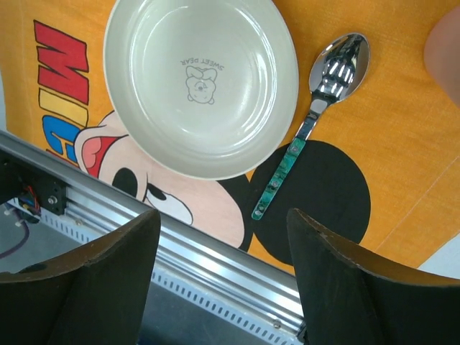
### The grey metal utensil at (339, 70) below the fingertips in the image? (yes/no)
No.

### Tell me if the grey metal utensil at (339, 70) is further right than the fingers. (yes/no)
Yes.

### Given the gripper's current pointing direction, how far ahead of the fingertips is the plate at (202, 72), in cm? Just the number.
17.6

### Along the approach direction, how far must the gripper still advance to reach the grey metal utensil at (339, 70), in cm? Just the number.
12.2

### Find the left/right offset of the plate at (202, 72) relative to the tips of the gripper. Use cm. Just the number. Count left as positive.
2.3

